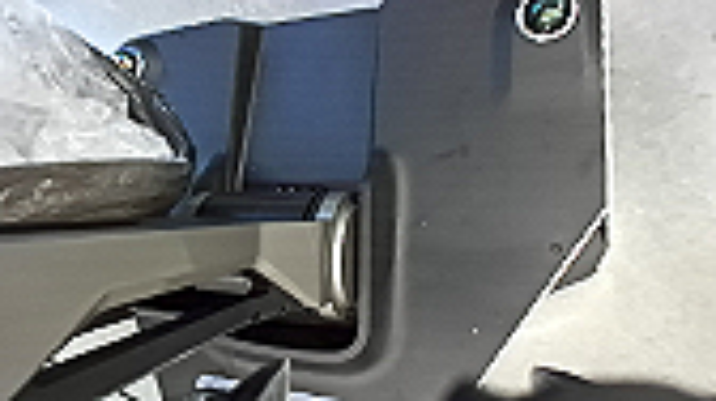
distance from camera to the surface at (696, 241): 57.4 centimeters
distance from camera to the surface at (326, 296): 32.8 centimeters
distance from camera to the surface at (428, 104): 41.0 centimeters
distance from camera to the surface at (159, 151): 26.3 centimeters
